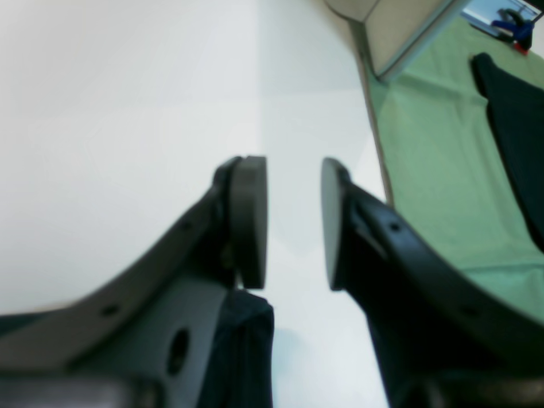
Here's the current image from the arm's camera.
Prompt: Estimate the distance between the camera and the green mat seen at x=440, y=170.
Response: roughly 35.6 centimetres

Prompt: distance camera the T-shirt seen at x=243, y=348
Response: roughly 21.6 centimetres

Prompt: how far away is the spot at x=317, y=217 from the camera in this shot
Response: roughly 28.4 centimetres

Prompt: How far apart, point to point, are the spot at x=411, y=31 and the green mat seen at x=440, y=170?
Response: roughly 15.6 centimetres

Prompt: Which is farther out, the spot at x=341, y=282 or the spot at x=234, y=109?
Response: the spot at x=234, y=109

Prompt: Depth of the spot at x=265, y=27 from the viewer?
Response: roughly 34.9 centimetres

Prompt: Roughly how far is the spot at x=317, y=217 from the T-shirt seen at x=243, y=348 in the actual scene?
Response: roughly 12.6 centimetres

